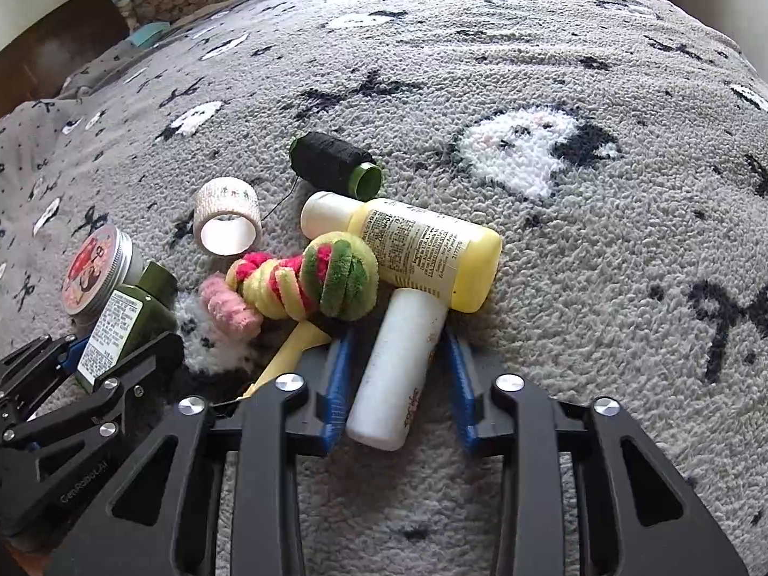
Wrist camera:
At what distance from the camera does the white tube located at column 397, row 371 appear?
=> 93 millimetres
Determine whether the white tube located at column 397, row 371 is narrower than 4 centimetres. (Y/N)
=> Y
